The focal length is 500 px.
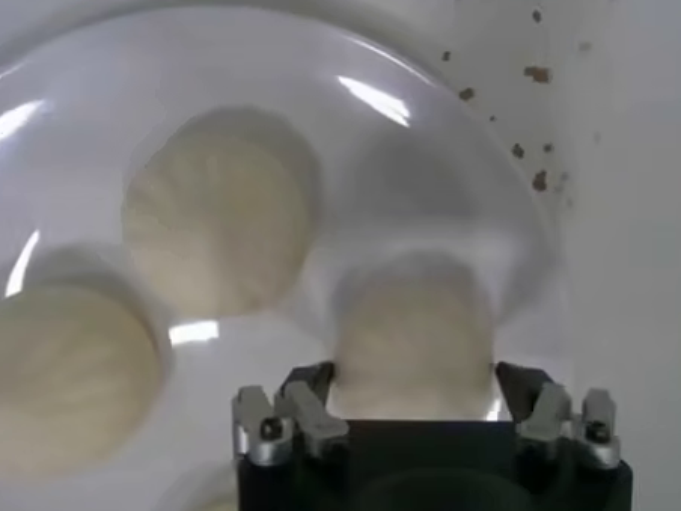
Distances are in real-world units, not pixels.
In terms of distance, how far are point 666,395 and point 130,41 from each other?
1.109 ft

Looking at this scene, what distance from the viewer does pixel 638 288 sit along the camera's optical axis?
0.897ft

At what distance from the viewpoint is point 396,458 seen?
147mm

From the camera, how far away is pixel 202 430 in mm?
251

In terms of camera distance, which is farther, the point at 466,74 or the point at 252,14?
the point at 466,74

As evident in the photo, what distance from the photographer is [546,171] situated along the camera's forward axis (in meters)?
0.26

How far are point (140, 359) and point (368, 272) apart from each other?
4.34 inches

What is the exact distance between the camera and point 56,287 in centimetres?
23.4

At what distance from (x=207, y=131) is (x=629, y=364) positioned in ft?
0.86

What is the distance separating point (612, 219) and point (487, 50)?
117mm

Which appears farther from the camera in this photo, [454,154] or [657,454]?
[657,454]

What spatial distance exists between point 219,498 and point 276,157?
0.17m

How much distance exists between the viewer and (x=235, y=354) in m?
0.25

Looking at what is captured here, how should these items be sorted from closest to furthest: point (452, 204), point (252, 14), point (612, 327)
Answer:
point (252, 14) → point (452, 204) → point (612, 327)

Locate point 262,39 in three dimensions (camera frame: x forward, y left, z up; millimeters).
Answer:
(225, 33, 95)

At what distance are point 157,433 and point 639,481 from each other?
27.4 cm

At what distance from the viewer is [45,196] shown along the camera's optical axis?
0.23 m

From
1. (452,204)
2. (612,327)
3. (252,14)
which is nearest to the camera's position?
(252,14)

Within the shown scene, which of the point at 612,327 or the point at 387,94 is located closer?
the point at 387,94

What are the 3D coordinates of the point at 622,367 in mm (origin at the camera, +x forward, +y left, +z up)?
(276, -166, -65)

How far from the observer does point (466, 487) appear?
0.429 ft

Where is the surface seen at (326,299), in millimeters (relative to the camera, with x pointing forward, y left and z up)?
(251, 6, -22)

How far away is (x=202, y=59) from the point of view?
0.743 ft
